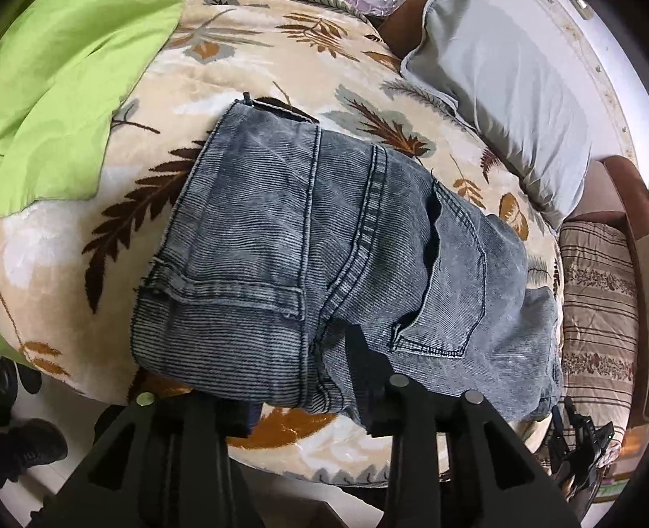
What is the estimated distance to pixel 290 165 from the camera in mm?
132

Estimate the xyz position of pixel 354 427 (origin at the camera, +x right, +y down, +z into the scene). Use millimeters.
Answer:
(22, 114, 152)

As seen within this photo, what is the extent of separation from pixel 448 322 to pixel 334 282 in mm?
104

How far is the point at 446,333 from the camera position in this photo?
170 millimetres

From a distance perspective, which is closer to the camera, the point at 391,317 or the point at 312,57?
the point at 391,317

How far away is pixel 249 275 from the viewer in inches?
3.79

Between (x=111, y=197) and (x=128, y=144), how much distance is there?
0.141 ft

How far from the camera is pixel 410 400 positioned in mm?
66

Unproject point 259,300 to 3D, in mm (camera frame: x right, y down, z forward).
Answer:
(-24, 14, 92)

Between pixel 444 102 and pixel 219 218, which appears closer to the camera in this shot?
pixel 219 218

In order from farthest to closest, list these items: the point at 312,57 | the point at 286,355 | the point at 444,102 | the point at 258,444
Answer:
1. the point at 444,102
2. the point at 312,57
3. the point at 258,444
4. the point at 286,355

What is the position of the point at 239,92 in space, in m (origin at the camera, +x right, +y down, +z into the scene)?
(-0.072, -0.151, 0.177)

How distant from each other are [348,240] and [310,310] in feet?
0.138

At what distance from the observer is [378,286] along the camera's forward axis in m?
0.132

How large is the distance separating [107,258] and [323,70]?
29.7 cm

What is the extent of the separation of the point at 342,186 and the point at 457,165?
0.278 meters

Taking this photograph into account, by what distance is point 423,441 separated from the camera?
50 mm

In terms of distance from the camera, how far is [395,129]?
26.8cm

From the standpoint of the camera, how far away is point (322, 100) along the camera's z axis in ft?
0.731

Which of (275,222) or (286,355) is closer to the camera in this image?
(286,355)

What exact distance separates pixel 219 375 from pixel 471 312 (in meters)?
0.196

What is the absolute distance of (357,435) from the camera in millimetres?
152

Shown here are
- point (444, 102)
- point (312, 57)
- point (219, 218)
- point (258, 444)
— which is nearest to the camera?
point (219, 218)
